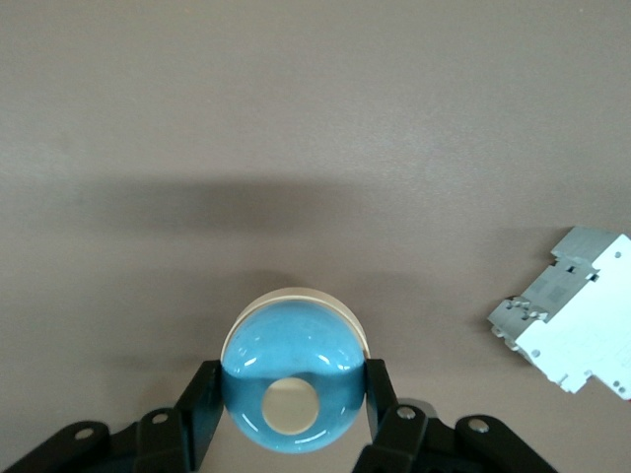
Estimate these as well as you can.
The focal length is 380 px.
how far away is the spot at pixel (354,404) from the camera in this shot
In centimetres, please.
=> Relative to the camera, the spot at pixel (354,404) sits at a depth of 13.9 cm.
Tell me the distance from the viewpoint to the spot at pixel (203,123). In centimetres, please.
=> Along the camera's viewing axis, the spot at pixel (203,123) is 20.7 cm out.
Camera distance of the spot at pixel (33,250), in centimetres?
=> The depth at the spot at pixel (33,250) is 22.0 cm.
